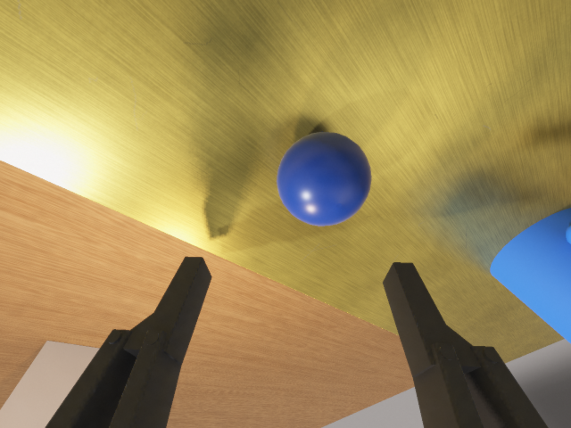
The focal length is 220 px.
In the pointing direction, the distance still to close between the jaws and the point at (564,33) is 6.3 cm.
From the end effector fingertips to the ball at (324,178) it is 6.0 cm.
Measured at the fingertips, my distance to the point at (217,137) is 7.7 cm.
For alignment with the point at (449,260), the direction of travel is right.
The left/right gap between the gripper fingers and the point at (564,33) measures 11.4 cm right.
